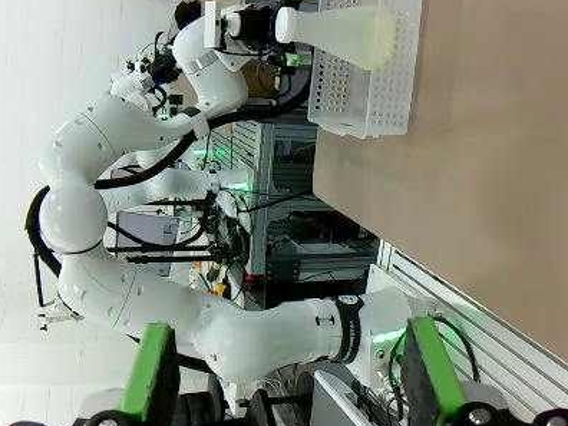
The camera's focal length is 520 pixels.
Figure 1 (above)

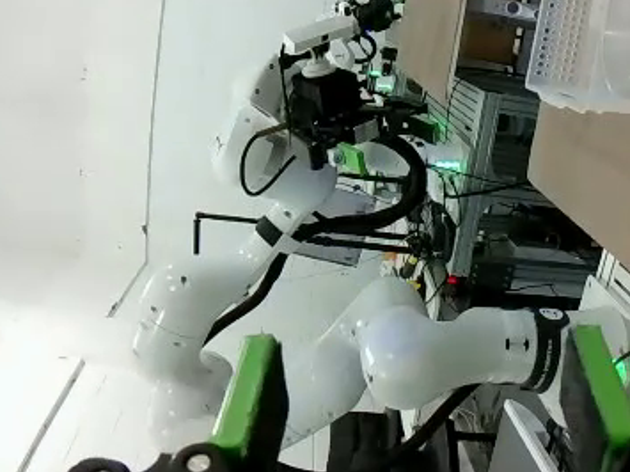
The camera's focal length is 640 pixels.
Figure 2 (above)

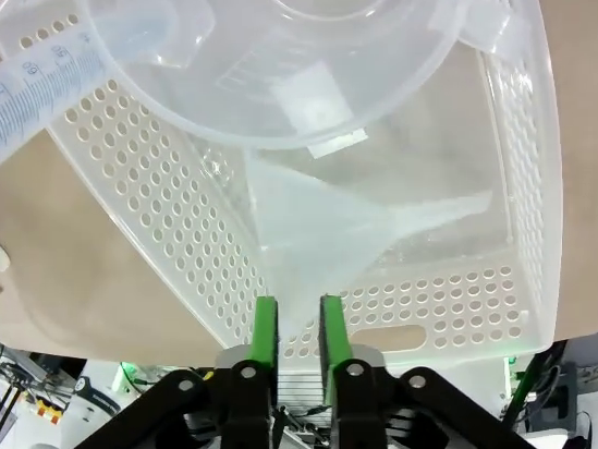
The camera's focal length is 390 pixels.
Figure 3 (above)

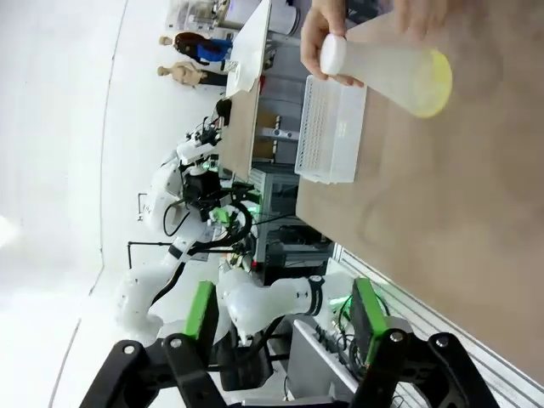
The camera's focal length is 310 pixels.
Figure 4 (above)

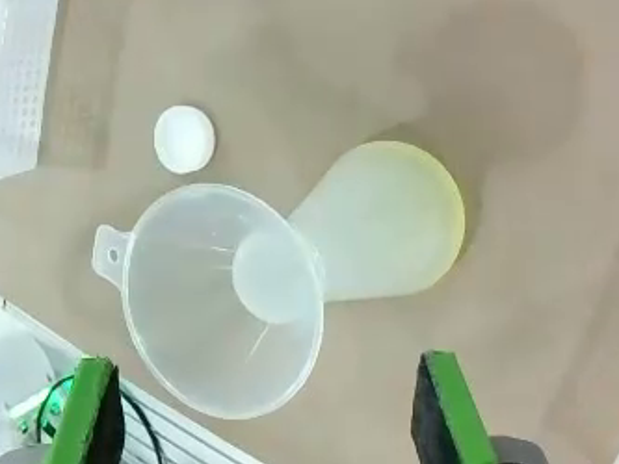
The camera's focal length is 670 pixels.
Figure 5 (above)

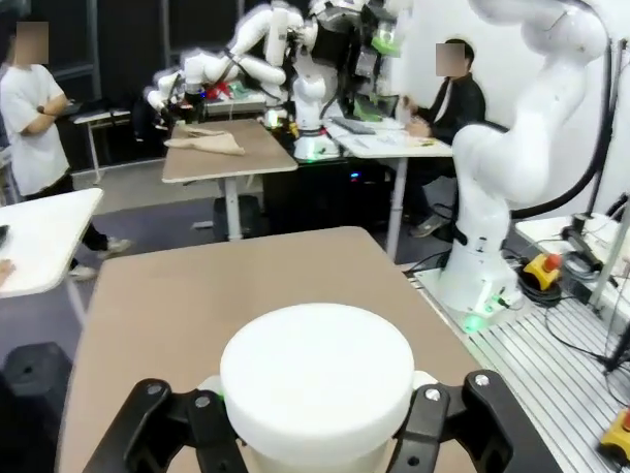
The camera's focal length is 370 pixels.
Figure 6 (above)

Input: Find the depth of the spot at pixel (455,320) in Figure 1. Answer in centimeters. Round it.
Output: 81
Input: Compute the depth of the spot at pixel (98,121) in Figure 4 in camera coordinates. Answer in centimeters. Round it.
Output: 338
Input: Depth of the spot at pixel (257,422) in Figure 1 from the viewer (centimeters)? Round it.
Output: 254
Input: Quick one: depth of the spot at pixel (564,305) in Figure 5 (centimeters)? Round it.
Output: 42
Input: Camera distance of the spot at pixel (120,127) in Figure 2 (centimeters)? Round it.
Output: 416
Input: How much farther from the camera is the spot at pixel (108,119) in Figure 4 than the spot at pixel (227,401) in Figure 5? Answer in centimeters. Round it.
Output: 314
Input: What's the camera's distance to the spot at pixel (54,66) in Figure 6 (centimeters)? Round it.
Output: 341
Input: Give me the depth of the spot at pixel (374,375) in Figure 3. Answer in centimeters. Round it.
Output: 10
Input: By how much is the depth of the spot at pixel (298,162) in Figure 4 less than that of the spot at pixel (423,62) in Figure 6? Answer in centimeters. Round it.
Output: 306
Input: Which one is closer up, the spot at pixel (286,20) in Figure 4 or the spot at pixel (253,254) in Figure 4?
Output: spot at pixel (253,254) in Figure 4
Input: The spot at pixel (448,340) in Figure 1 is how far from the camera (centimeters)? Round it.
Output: 84
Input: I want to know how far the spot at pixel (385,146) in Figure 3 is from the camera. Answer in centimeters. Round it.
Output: 22
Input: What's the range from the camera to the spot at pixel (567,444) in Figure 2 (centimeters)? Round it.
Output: 97
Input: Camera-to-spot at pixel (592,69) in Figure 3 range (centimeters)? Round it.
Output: 16
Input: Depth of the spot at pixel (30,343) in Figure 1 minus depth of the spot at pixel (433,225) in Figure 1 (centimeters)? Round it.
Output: 285
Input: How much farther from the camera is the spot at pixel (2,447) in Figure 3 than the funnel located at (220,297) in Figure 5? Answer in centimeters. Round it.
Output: 178
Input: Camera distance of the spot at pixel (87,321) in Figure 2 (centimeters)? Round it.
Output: 390
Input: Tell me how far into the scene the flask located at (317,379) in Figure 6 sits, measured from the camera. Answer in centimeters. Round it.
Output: 9
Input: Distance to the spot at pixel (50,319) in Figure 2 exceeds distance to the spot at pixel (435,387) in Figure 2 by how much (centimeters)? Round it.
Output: 306
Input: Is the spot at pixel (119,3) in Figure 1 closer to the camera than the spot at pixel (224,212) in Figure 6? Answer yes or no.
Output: no
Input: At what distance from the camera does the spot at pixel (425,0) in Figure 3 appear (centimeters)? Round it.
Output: 16
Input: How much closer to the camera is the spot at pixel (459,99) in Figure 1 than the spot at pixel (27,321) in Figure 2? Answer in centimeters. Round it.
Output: 319
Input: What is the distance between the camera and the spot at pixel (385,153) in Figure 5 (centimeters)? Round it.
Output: 43
